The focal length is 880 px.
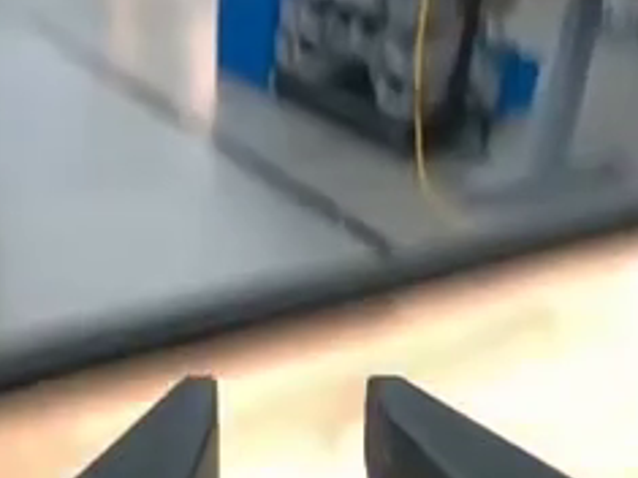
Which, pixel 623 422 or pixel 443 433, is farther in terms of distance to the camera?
pixel 623 422

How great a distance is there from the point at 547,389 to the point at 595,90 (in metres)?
4.007

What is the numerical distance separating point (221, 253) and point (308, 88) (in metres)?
1.378

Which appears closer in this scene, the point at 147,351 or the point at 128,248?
the point at 147,351

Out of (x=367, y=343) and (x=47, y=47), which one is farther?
(x=47, y=47)

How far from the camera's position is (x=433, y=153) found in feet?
11.019

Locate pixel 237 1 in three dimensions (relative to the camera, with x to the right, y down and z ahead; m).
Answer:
(-0.374, -1.058, 3.941)

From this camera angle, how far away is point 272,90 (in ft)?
12.953

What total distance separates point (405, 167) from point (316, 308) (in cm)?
280.5

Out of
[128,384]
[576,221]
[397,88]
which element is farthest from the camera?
[397,88]

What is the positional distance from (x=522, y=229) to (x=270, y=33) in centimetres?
342.8

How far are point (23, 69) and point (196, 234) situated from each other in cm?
191.3

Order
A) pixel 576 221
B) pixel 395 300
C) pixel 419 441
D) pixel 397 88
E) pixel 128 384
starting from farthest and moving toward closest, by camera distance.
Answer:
pixel 397 88, pixel 576 221, pixel 395 300, pixel 128 384, pixel 419 441

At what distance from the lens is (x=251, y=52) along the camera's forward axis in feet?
13.004

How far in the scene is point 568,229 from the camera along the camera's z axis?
570mm

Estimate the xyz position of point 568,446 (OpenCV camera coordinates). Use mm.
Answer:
(106, 89, 387)

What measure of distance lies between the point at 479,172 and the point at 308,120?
30.39 inches

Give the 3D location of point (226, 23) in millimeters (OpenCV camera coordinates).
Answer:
(-431, -982, 4020)

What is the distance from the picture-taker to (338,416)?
392 millimetres

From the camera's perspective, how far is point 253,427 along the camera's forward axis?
37.8 cm

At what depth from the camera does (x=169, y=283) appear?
2.287 meters

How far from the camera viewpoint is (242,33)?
13.034 feet

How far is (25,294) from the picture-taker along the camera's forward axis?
2.158 meters
